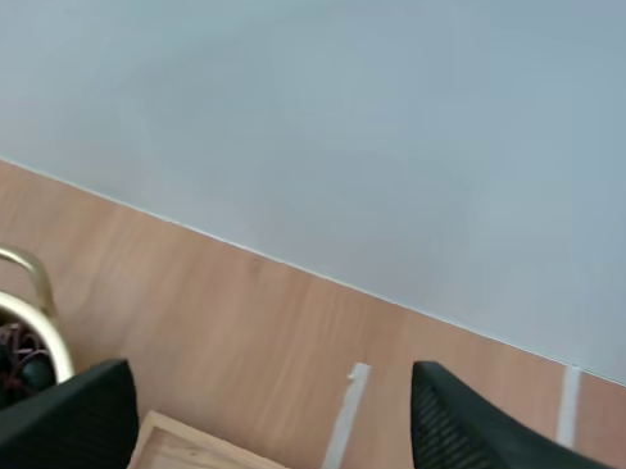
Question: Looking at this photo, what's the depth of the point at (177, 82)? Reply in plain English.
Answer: Looks like 0.279 m.

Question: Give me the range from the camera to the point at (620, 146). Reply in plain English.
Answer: It's 0.207 m away.

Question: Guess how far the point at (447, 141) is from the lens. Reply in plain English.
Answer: It's 0.242 m away.

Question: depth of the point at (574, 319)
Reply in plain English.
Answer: I'd estimate 0.337 m.

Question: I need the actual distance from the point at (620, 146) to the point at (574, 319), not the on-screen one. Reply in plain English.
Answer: approx 0.170 m

